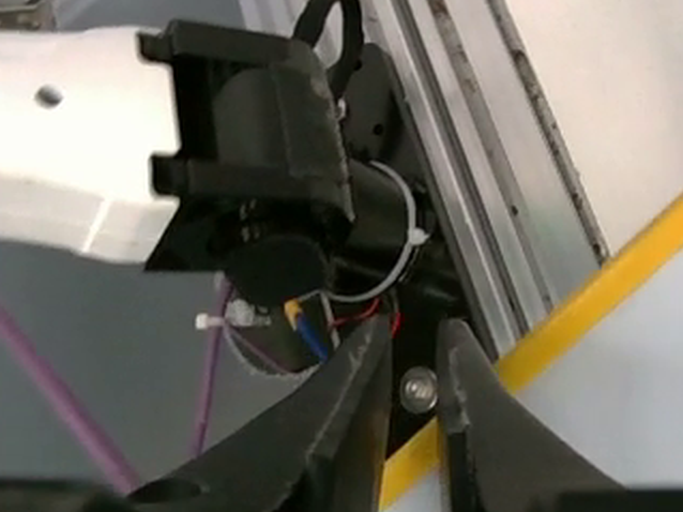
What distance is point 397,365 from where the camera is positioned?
1.257ft

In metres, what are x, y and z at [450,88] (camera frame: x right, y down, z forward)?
(0.055, -0.083, 0.414)

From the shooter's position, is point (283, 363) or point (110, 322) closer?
point (283, 363)

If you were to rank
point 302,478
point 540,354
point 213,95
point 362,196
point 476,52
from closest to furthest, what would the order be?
point 302,478, point 540,354, point 213,95, point 362,196, point 476,52

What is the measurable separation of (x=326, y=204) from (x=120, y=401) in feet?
0.856

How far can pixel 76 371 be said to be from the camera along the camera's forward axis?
52.8cm

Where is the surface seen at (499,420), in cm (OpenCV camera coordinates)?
(1.9, 2.0, 9.8)

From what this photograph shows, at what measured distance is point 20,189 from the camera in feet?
0.830

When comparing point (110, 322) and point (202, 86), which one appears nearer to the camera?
point (202, 86)

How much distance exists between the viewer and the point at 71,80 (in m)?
0.264

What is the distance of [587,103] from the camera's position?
0.354 meters

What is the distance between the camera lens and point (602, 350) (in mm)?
147

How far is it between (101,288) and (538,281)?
11.15 inches

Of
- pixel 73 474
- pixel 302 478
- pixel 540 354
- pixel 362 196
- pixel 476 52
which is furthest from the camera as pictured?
pixel 73 474

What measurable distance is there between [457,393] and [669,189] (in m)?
0.249

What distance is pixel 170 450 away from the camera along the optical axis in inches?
18.29

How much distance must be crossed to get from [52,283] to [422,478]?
44.1 cm

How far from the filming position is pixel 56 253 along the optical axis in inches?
22.09

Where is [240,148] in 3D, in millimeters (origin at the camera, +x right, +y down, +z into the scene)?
(-32, -35, 280)

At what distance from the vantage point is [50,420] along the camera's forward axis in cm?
53.3

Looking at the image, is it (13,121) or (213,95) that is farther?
(213,95)

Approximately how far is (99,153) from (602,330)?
168mm

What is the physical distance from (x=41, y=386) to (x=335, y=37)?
0.287m
